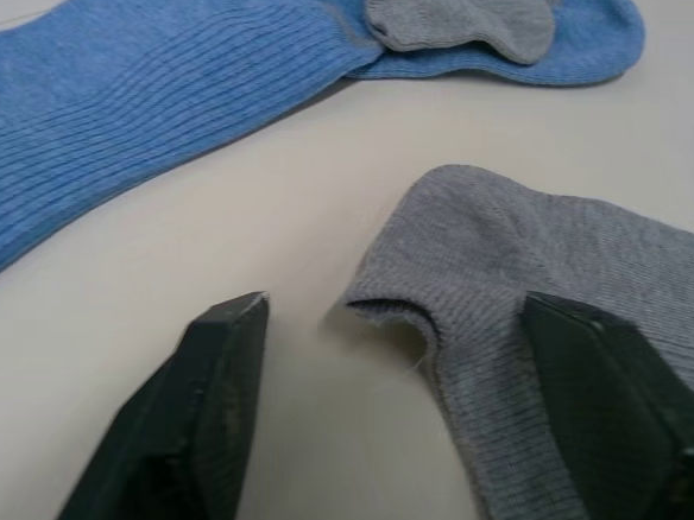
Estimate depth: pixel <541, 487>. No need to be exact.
8 cm
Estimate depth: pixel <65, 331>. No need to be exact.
9 cm
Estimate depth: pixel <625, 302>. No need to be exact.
11 cm
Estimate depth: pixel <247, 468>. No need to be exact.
8 cm
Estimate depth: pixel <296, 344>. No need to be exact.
10 cm
